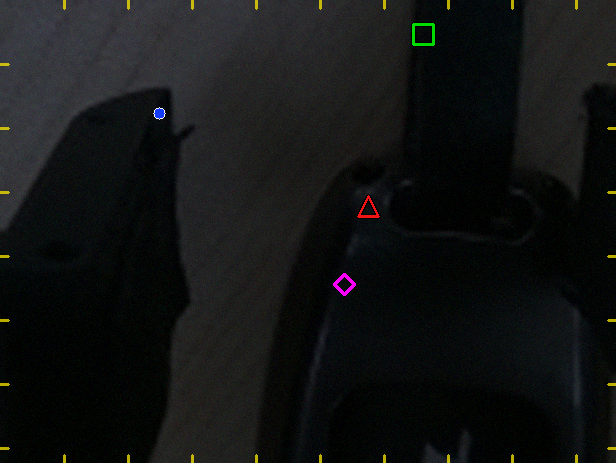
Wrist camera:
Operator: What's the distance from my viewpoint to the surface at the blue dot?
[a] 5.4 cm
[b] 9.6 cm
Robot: b
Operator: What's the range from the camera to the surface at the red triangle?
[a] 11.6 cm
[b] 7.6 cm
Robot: a
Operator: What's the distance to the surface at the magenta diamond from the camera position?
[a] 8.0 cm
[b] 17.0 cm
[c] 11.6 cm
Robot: c
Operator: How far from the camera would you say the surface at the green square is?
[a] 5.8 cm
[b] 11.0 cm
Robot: b
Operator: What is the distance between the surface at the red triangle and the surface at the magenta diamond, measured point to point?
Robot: 0.9 cm
